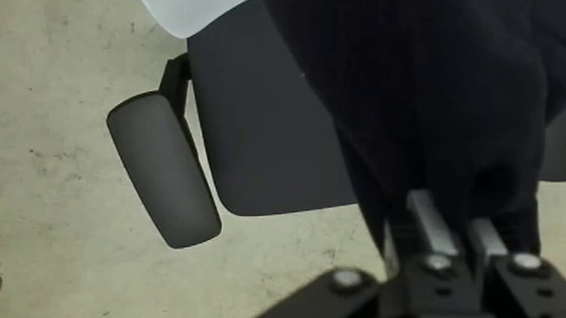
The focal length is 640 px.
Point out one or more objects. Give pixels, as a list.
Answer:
- cloth [428,8]

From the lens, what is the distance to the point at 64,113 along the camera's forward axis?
1453mm

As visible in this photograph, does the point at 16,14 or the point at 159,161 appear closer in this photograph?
the point at 159,161

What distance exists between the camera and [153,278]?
1.611 m

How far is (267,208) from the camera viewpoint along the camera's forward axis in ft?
3.591

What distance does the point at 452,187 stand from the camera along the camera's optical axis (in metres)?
0.155

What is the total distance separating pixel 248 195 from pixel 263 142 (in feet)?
0.325

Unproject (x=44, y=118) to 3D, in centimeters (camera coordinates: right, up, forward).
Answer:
(-53.0, 9.1, 145.6)

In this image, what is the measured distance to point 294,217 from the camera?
1572mm

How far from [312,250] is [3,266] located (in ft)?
2.456

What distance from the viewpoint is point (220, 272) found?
63.56 inches

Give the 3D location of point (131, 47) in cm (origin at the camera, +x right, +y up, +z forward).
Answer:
(-32.7, 24.3, 140.5)

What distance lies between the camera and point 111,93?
1440 mm

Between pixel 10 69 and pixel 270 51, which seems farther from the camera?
pixel 10 69

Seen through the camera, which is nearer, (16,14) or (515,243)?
(515,243)

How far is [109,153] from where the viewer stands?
1.491m

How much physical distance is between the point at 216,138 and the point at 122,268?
2.268 ft

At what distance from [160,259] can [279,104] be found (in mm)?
722
